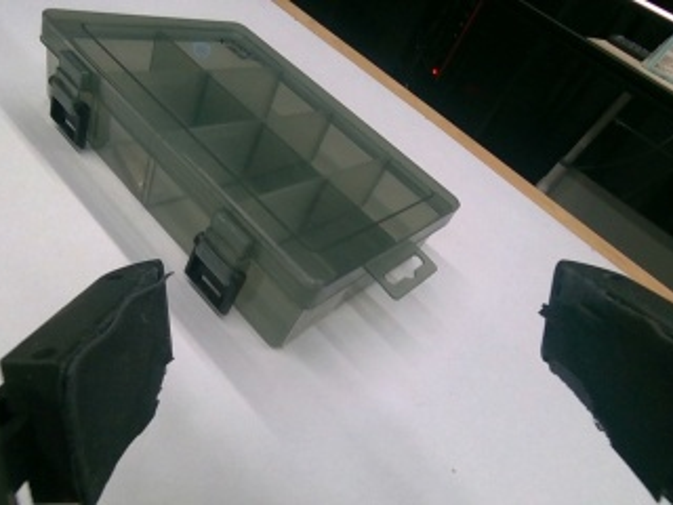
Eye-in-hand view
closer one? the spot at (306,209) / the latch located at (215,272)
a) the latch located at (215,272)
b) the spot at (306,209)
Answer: a)
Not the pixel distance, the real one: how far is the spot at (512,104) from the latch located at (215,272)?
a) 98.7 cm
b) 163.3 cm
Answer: b)
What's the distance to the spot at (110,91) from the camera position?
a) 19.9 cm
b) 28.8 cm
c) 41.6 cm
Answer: a)
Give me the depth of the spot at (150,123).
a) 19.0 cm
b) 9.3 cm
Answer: a)
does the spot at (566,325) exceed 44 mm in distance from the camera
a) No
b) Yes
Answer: b)
